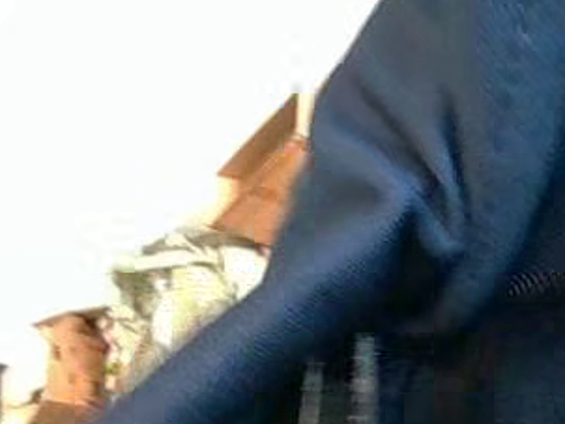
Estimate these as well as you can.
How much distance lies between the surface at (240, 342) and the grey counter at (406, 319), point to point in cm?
not in this picture
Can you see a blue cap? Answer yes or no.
no
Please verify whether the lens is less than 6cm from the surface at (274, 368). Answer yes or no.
no
